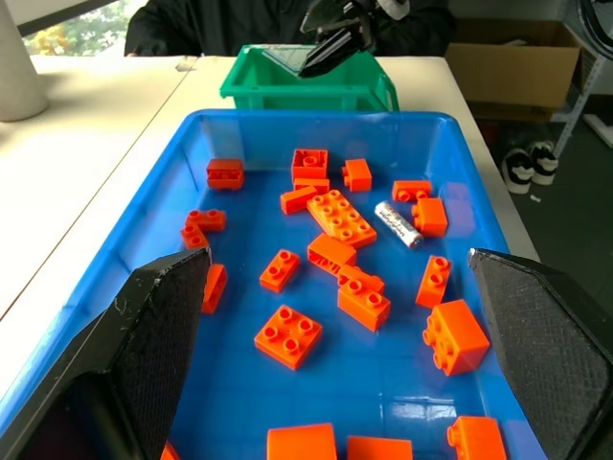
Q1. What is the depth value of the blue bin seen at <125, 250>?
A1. 22.1 cm

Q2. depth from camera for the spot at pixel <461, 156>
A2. 27.4 cm

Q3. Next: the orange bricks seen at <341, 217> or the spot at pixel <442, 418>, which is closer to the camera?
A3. the spot at pixel <442, 418>

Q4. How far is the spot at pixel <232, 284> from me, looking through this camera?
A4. 25.8 cm

